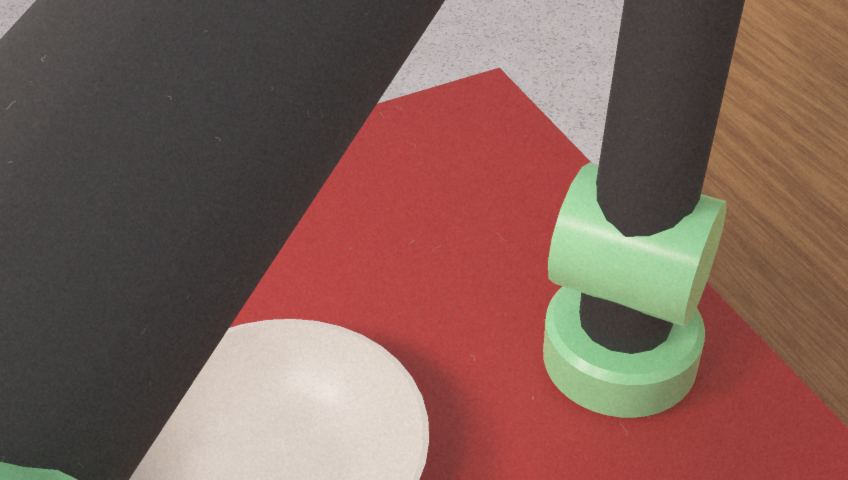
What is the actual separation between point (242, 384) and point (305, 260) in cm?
11.4

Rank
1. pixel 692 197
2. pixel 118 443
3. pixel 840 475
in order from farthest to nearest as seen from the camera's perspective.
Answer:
pixel 840 475, pixel 692 197, pixel 118 443

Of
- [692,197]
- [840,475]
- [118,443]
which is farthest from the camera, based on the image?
[840,475]

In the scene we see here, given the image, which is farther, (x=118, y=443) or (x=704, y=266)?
(x=704, y=266)

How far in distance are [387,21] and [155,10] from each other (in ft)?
0.123

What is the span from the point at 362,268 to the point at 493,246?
8.4 centimetres

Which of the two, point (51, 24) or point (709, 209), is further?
point (709, 209)

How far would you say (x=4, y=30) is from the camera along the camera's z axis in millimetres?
2281

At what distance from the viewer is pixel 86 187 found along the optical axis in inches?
5.08

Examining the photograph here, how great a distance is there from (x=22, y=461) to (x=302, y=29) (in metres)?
0.068

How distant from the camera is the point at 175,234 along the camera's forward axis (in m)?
0.134

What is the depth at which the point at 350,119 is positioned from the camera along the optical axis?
162 millimetres

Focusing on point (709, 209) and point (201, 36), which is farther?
point (709, 209)

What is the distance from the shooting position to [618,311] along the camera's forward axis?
536 mm

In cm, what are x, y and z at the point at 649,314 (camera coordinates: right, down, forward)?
(11.3, 3.7, 53.1)

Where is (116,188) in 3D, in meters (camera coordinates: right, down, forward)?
(-0.038, -0.006, 0.130)

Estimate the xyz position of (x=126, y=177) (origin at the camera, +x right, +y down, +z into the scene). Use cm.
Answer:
(-3.7, -0.8, 13.1)

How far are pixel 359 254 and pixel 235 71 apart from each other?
52.6cm

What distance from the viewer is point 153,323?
133mm

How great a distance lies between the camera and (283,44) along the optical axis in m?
0.147

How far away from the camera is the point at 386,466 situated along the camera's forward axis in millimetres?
533

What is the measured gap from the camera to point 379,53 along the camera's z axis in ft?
0.533
